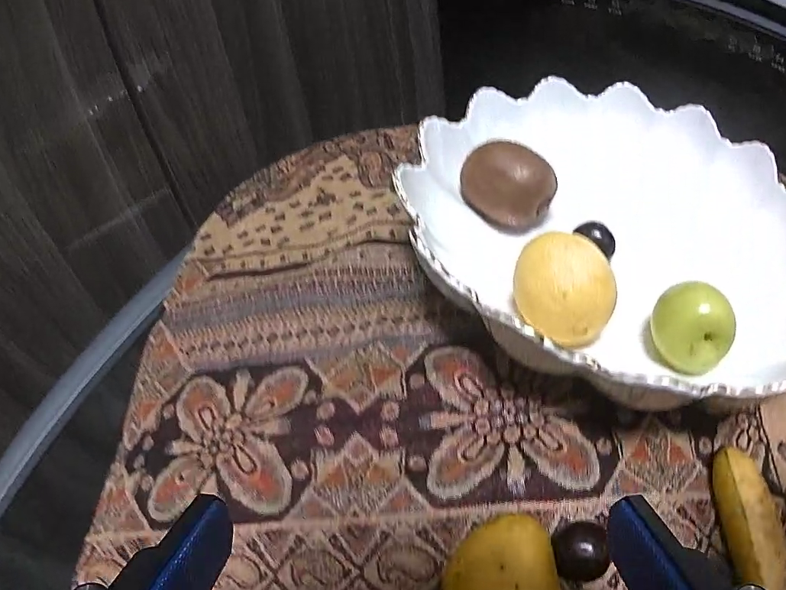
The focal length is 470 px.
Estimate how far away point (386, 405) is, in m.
0.241
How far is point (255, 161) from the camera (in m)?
0.434
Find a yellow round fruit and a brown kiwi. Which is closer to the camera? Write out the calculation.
Yellow round fruit: at (563, 289), depth ≈ 21.2 cm
Brown kiwi: at (507, 183), depth ≈ 27.1 cm
Depths: 21.2 < 27.1
Closer: yellow round fruit
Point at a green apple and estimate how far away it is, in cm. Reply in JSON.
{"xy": [691, 328], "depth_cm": 20.6}
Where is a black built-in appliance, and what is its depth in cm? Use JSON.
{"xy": [654, 38], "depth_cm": 37.2}
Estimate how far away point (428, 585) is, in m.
0.189
